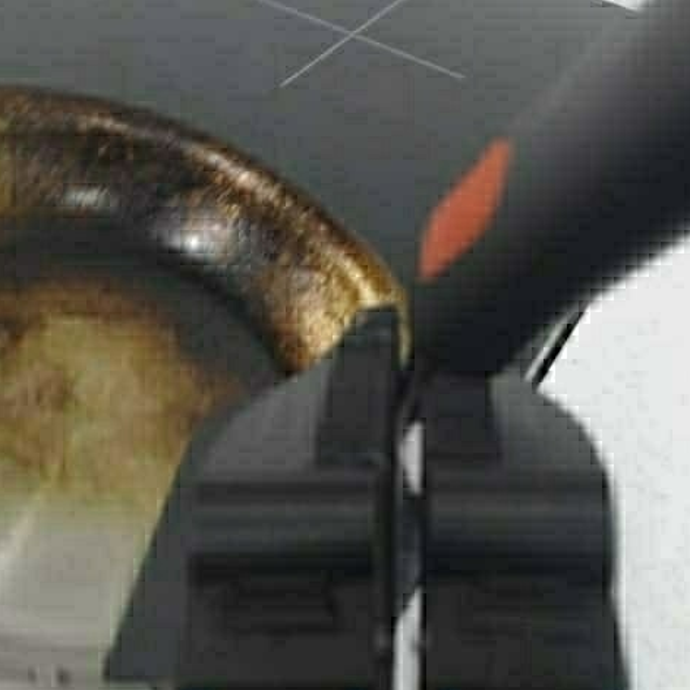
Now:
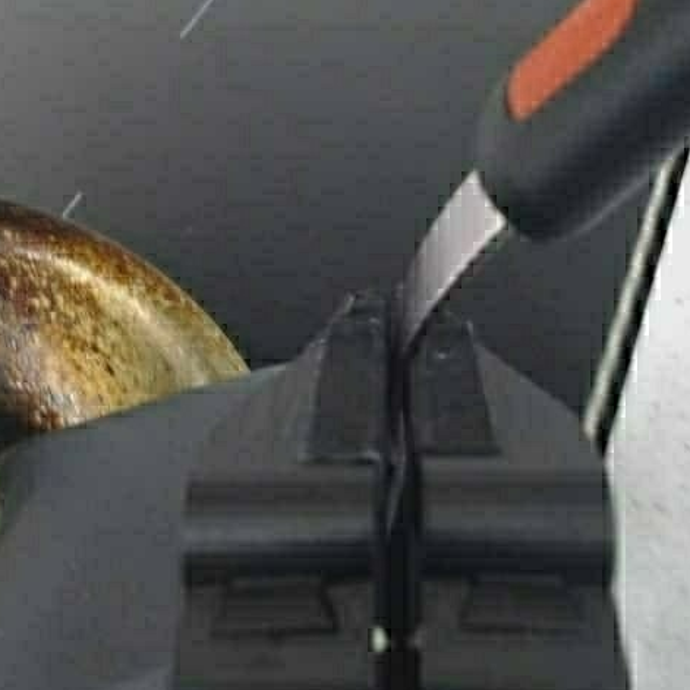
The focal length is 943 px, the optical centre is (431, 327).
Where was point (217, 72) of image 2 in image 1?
[294, 133]
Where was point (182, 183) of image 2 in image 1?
hidden
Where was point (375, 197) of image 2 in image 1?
[390, 251]
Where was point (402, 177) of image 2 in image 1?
[410, 245]
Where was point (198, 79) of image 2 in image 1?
[280, 133]
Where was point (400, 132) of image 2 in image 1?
[414, 216]
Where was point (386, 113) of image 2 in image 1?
[406, 201]
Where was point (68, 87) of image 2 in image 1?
[183, 105]
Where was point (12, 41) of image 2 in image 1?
[143, 57]
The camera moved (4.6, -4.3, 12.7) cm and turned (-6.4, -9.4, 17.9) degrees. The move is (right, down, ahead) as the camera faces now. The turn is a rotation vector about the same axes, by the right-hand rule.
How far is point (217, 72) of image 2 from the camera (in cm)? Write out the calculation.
In image 1: (294, 133)
Lens distortion: small
Corrected for the turn = (294, 133) rotated by (6.4, 9.4, -17.9) degrees = (376, 54)
Disparity in x = 376 - 217 = 159 px
Pixels from centre = 376 - 431 = -55 px
Depth = (focal length * move right - pixels from centre * move ahead) / disparity = (943 * 4.6 - (-55) * 12.7) / 159 = (4337.8 - (-698.5)) / 159 = 5036.3 / 159 = 31.7 cm
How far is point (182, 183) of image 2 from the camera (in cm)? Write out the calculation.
In image 1: hidden, so can't triangulate
Estimated depth ≈ 28.7 cm
